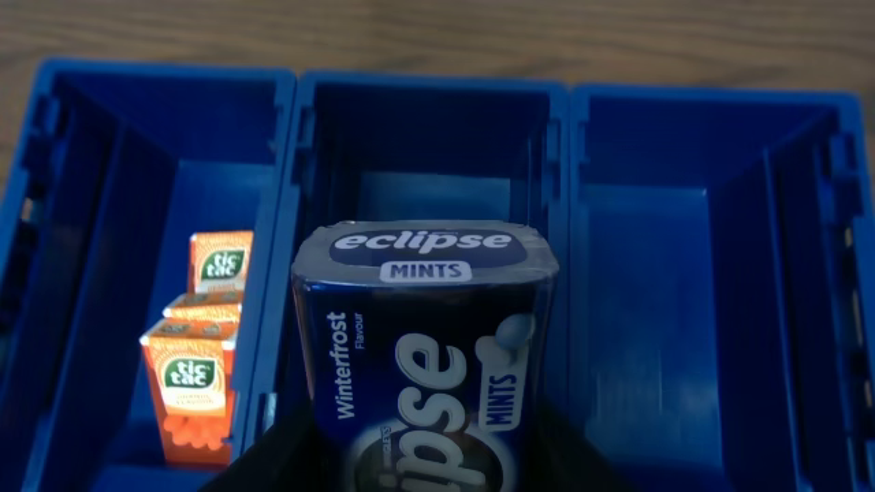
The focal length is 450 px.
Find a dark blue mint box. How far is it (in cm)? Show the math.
Position in the image: (427, 340)
Edges: (304, 356), (539, 356)
Size in the image = 539 − 304 = 235 px
Real size ≈ 3.5 cm
Distance from the camera = focal length × real size ÷ size in the image = 450 × 3.5 ÷ 235 = 6.7 cm
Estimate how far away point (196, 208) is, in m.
0.233
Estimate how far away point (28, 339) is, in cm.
15.9
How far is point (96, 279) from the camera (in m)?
0.187
